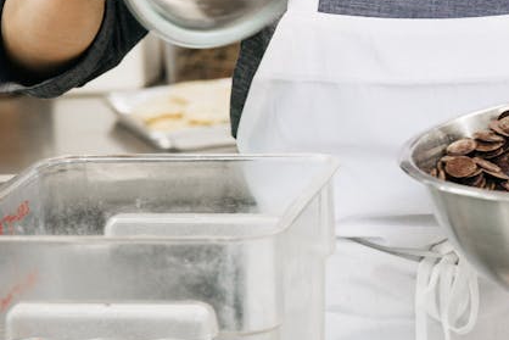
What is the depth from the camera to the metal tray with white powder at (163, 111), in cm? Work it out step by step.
Edge pixels: (107, 100), (230, 91)
Actual size across the view ≈ 22.7 cm
Size in pixels = sqrt((230 - 107)^2 + (100 - 91)^2) = 123 px
Focal length ≈ 1240 px
Depth = focal length * actual size / size in pixels = 1240 * 22.7 / 123 = 228.8 cm
